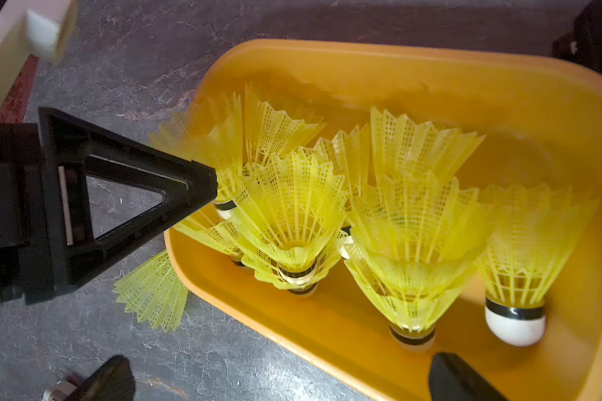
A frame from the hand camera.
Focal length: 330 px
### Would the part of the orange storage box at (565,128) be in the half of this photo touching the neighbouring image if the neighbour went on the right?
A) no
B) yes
B

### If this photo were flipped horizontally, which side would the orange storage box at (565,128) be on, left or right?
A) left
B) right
A

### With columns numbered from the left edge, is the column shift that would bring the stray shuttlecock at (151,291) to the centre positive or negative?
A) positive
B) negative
A

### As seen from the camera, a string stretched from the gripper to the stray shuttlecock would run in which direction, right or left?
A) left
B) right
A

